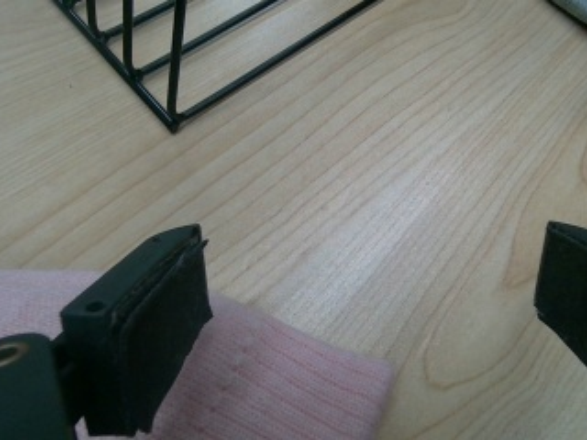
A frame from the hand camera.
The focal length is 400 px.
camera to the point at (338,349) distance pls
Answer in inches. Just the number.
4.9

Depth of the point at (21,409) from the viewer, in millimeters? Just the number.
52

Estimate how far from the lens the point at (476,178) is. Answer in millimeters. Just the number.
147

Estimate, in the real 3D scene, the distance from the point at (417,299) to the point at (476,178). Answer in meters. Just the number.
0.054

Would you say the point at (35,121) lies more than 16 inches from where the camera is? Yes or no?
No

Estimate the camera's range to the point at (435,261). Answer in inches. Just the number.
5.3

